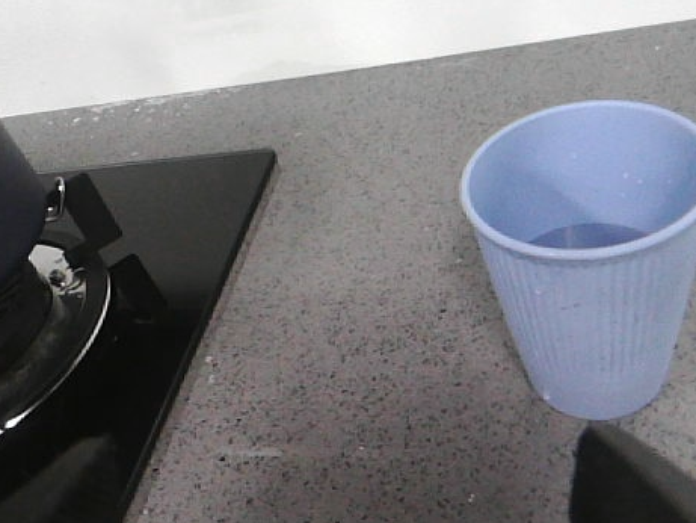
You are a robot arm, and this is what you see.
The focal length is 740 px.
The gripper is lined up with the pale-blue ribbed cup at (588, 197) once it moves 10 cm right and 0 cm up.
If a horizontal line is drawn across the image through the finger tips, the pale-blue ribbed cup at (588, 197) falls above it.
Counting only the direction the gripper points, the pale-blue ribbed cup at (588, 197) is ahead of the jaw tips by 18 cm.
